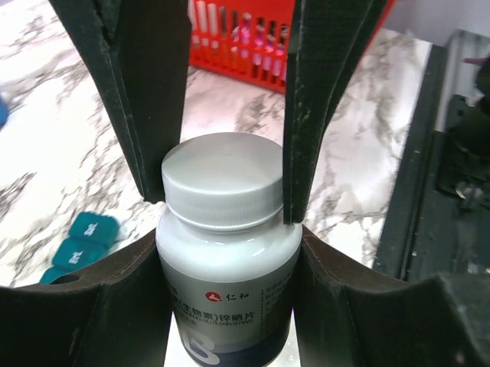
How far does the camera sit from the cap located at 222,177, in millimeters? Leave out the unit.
79

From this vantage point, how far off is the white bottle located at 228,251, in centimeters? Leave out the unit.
8.4

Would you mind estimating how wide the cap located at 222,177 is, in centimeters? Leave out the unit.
3.2

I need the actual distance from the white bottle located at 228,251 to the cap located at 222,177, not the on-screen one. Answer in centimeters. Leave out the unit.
2.1

